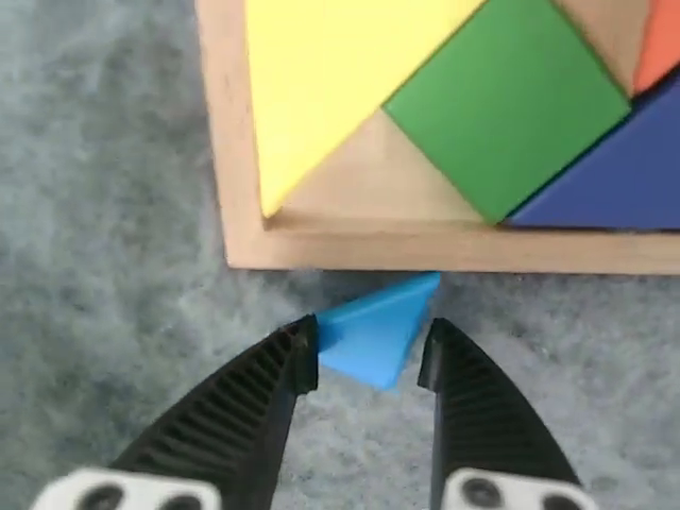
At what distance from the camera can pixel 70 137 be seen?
11.5 centimetres

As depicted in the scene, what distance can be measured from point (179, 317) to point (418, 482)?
0.092 metres

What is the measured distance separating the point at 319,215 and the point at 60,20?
70 mm

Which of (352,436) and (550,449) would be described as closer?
(550,449)

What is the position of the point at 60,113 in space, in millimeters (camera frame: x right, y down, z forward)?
(-64, -32, 113)

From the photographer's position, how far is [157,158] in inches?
4.57

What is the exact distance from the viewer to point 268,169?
0.356 ft

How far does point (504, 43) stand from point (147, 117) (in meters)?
0.079

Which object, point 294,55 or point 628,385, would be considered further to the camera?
point 628,385

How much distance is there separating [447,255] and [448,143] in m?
0.027

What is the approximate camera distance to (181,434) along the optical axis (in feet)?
0.283

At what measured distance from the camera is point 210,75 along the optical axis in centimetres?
10.1

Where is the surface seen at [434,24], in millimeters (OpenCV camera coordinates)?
(19, -44, 95)

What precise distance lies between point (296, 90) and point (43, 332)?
10.3 centimetres

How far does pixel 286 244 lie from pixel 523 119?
60mm

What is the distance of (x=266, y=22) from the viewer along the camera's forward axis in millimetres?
96

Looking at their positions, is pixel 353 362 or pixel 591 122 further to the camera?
pixel 353 362

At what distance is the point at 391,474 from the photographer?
0.155 m

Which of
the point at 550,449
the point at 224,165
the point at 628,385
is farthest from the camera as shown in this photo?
the point at 628,385

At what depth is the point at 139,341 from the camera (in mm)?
139

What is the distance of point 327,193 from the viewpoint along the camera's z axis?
0.115 metres

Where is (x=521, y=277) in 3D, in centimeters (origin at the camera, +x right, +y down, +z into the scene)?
(4.8, 0.7, 12.4)

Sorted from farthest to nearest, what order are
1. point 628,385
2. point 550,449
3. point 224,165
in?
1. point 628,385
2. point 224,165
3. point 550,449
